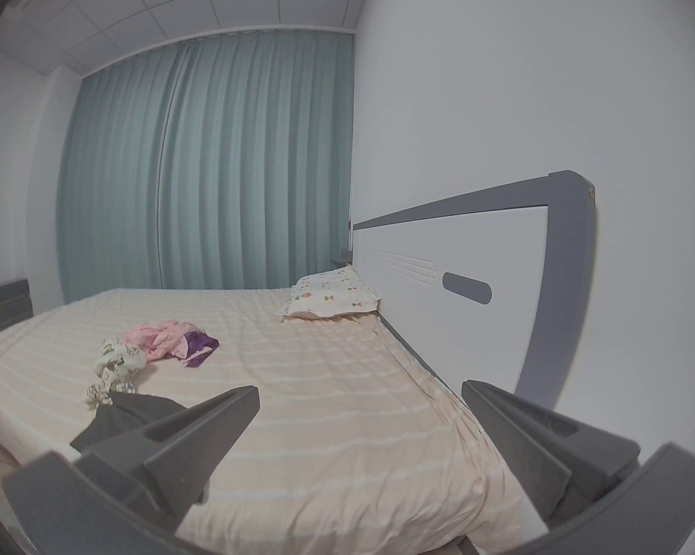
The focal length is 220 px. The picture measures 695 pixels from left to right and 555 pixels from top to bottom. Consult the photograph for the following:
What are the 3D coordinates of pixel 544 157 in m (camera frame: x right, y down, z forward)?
(0.272, -0.167, 0.219)

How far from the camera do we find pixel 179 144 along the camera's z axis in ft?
4.830

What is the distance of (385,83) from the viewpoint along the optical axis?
0.866m

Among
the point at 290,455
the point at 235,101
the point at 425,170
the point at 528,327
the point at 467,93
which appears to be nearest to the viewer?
the point at 528,327

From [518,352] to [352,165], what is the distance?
1777 millimetres

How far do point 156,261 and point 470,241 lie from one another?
2.286 metres

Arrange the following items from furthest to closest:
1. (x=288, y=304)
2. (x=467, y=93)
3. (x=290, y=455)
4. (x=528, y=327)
(x=288, y=304) > (x=467, y=93) > (x=290, y=455) > (x=528, y=327)

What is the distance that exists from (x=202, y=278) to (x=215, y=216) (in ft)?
1.774

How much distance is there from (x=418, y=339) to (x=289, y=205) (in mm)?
1558

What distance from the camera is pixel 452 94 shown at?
1.345 ft

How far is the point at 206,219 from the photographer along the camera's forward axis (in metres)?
1.656

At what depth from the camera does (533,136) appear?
0.752ft

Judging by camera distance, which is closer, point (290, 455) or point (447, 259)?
point (290, 455)

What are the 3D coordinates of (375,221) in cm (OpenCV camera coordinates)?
(13.4, -27.0, 104.3)

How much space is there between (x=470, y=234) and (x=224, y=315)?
1.040m

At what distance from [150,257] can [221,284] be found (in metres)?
0.736

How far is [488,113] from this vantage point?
0.312m

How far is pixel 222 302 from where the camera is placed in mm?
1178

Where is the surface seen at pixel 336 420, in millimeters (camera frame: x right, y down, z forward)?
(-24, 287, 402)

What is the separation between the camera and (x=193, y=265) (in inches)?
66.69

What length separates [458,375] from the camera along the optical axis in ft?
1.344

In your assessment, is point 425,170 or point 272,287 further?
point 272,287

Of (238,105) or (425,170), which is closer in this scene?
(425,170)
